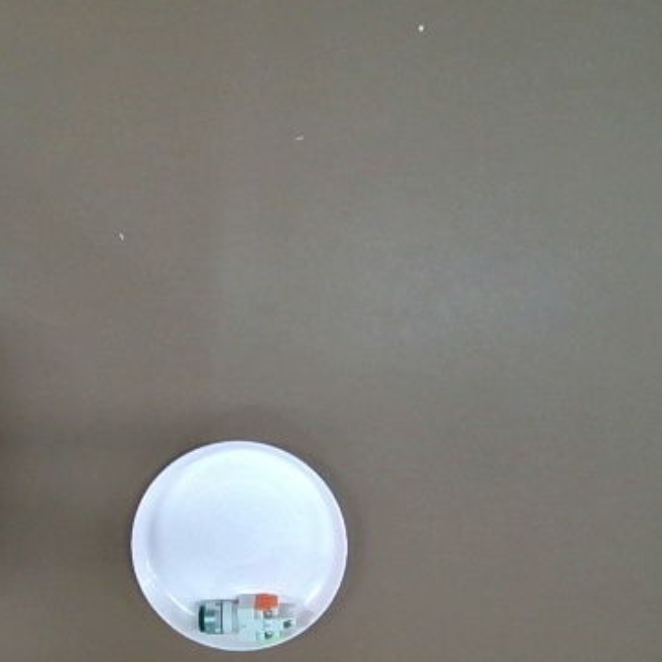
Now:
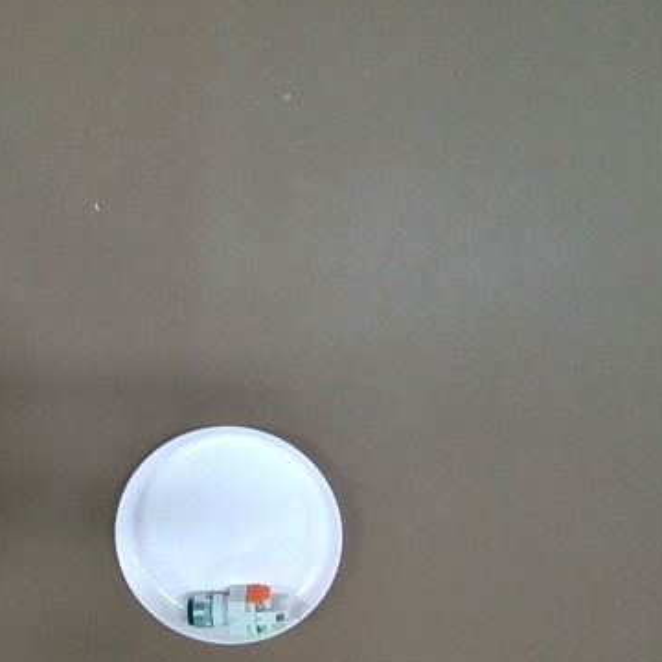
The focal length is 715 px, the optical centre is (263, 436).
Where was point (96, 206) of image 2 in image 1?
[121, 235]
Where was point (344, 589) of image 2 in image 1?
[348, 598]
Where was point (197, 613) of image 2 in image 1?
[208, 620]
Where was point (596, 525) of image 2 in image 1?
[589, 540]
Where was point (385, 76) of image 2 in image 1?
[389, 120]
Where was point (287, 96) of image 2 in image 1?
[299, 137]
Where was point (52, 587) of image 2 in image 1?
[69, 593]
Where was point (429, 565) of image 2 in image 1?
[429, 577]
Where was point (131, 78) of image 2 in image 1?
[156, 119]
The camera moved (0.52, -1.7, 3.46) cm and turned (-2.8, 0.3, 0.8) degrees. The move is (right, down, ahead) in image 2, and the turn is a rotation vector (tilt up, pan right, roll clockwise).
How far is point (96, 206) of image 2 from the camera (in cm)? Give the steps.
Same point in image 1: (121, 235)
Lens distortion: small
With the camera's turn undone = (121, 235) rotated by (2.8, -0.3, -0.8) degrees = (112, 199)
Parallax in x = 112 − 96 = 16 px
Pixels from centre = 112 − 263 = -151 px
Depth = (focal length × move right − pixels from centre × move ahead) ÷ parallax = (715 × 0.52 − (-151) × 3.46) ÷ 16 = (371.8 − (-522.46)) ÷ 16 = 894.26 ÷ 16 = 55.9 cm
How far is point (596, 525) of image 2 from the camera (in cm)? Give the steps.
Same point in image 1: (589, 540)
Lens distortion: small
With the camera's turn undone = (589, 540) rotated by (2.8, -0.3, -0.8) degrees = (584, 500)
Parallax in y = 500 − 525 = -25 px
Pixels from centre = 500 − 436 = 64 px
Depth = (focal length × move down − pixels from centre × move ahead) ÷ parallax = (715 × (-1.7) − 64 × 3.46) ÷ (-25) = (-1215.5 − 221.44) ÷ (-25) = -1436.94 ÷ (-25) = 57.5 cm
